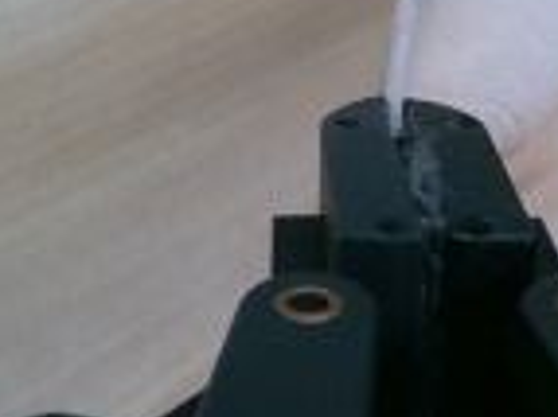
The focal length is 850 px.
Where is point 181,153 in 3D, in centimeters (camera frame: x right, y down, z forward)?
(-2.0, -1.1, 17.5)

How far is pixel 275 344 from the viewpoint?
7.2 centimetres

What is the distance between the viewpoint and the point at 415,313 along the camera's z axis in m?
0.084

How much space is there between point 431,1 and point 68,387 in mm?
92

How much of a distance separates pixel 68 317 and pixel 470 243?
9.2cm

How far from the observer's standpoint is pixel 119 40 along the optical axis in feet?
0.614

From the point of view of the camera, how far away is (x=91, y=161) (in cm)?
17.1

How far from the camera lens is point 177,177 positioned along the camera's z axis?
0.172 m

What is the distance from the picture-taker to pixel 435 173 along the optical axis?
3.74 inches

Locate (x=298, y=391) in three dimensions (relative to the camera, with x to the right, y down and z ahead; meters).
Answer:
(0.002, 0.014, 0.066)

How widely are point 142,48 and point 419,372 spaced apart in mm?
122

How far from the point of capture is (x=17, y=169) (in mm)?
168

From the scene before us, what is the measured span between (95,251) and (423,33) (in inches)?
2.87

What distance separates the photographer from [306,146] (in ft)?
0.592

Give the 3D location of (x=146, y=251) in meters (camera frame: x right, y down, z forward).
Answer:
(-0.025, 0.008, 0.163)

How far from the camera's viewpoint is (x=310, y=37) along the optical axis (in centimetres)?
19.6
